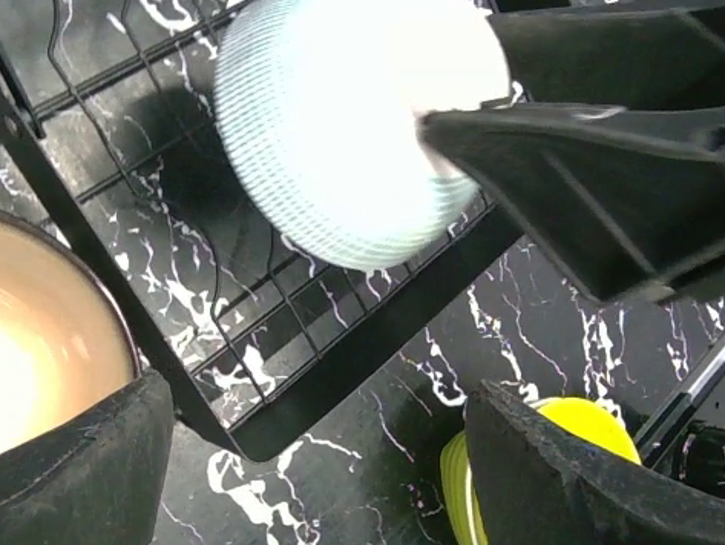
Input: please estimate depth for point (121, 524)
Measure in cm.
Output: 10.9 cm
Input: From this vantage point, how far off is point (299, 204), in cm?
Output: 21.7 cm
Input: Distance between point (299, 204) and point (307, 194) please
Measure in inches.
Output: 0.2 in
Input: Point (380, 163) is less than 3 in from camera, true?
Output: no
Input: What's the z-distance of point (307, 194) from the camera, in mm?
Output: 215 mm
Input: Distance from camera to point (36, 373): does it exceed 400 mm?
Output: no
